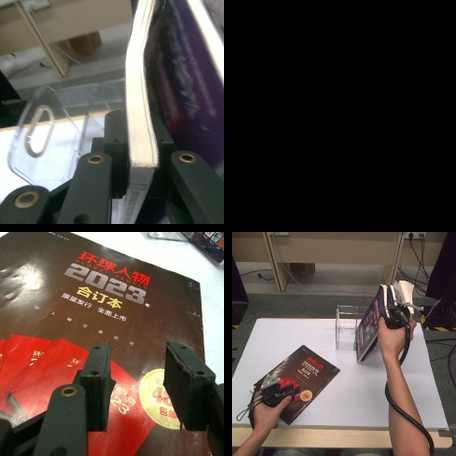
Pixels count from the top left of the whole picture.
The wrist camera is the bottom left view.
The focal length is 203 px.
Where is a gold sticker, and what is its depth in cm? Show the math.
Pixel: (158, 397)
Edge pixels: (148, 372), (164, 428)
Size in the image = sqrt((164 - 148)**2 + (428 - 372)**2) = 58 px
Actual size ~ 3.8 cm
Distance from the camera = focal length * actual size / size in the image = 203 * 3.8 / 58 = 13.3 cm
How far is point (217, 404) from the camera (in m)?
0.065
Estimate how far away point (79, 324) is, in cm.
15.5
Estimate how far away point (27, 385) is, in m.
0.117
